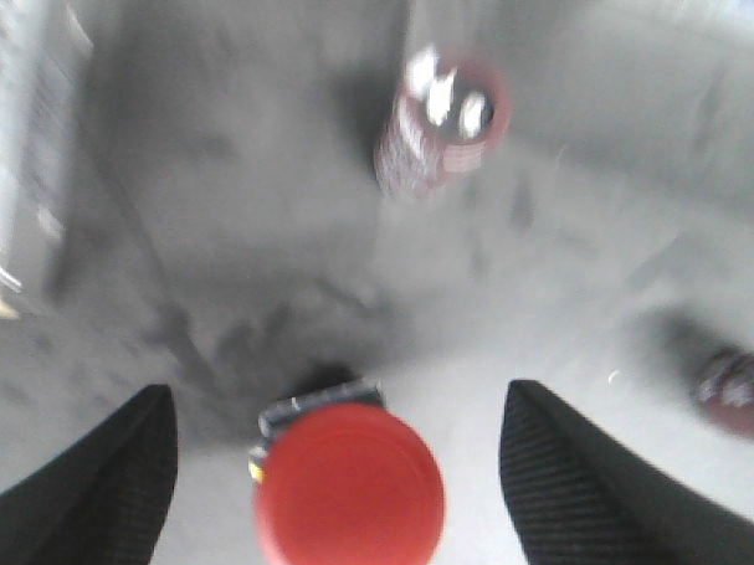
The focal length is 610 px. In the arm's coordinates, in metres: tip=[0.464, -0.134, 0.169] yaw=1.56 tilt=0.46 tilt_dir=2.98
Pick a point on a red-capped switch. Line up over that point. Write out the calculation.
Red-capped switch: at (347, 509)
Where the gripper would land: (339, 415)
Gap right in the picture ≈ 0.001 m
Gap up in the picture ≈ -0.020 m
Picture right, in the arm's axes = (cos(yaw), sin(yaw)) = (cos(1.56), sin(1.56)) = (0.011, 1.000)
Picture up, in the arm's axes = (-sin(yaw), cos(yaw)) = (-1.000, 0.011)
Move = gap right × picture right + gap up × picture up = 0.001 × (0.011, 1.000) + (-0.020) × (-1.000, 0.011) = (0.020, 0.001) m
Target = tip + move = (0.464, -0.134) + (0.020, 0.001) = (0.484, -0.133) m
Length of the move = √(0.020² + 0.001²) = 0.02002 m
Already lined up (within 0.02 m)? 0.02002 ≥ 0.02, so no
